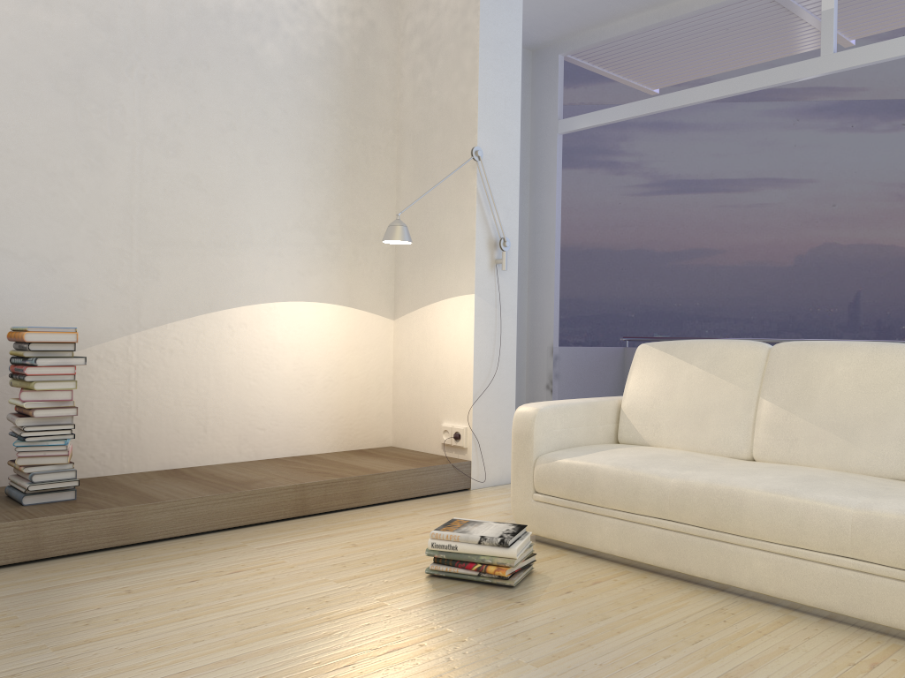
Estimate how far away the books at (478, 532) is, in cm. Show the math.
Endpoints: (435, 528), (519, 536)
Physical size ≈ 30.3 cm
Apparent size = √((519 - 435)² + (536 - 528)²) = 84 px
Focal length ≈ 780 px
Depth = focal length × physical size / apparent size = 780 × 30.3 / 84 = 281.4 cm
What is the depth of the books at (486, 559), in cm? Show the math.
Endpoints: (426, 555), (533, 550)
Physical size ≈ 38.7 cm
Apparent size = √((533 - 426)² + (555 - 550)²) = 107 px
Depth = focal length × physical size / apparent size = 780 × 38.7 / 107 = 282.1 cm
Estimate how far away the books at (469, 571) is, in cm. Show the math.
Endpoints: (430, 565), (508, 578)
Physical size ≈ 28.4 cm
Apparent size = √((508 - 430)² + (578 - 565)²) = 79 px
Depth = focal length × physical size / apparent size = 780 × 28.4 / 79 = 280.4 cm
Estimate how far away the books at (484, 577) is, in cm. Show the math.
Endpoints: (425, 573), (529, 574)
Physical size ≈ 37.4 cm
Apparent size = √((529 - 425)² + (574 - 573)²) = 104 px
Depth = focal length × physical size / apparent size = 780 × 37.4 / 104 = 280.5 cm
